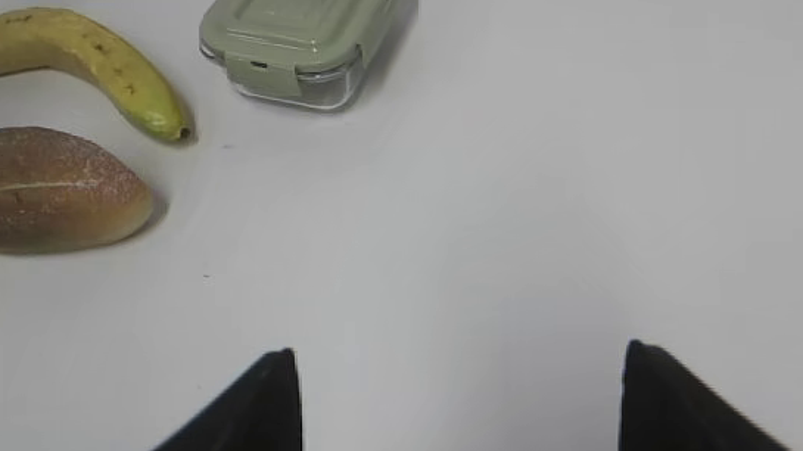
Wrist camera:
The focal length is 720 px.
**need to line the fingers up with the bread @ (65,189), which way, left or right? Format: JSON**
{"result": "left"}

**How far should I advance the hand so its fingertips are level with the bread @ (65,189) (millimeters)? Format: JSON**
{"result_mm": 264}

